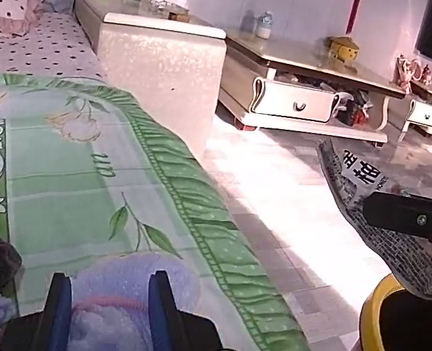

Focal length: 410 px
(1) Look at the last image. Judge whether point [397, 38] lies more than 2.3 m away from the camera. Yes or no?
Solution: yes
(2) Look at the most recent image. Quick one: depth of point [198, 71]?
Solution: Depth: 1.41 m.
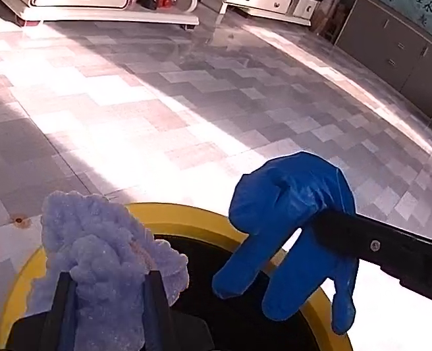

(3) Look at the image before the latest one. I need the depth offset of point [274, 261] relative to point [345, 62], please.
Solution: Estimated -1.38 m.
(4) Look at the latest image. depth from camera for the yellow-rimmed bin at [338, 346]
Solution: Roughly 0.31 m from the viewpoint.
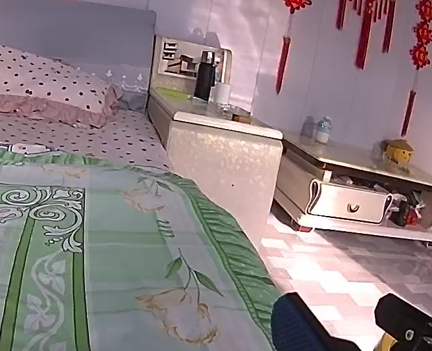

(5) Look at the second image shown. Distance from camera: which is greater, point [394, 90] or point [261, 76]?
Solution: It's point [394, 90].
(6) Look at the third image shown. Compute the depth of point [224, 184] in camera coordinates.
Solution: Roughly 1.55 m.
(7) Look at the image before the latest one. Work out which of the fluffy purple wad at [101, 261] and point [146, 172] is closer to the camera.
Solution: The fluffy purple wad at [101, 261] is closer.
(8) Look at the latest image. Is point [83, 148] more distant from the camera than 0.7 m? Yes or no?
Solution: yes
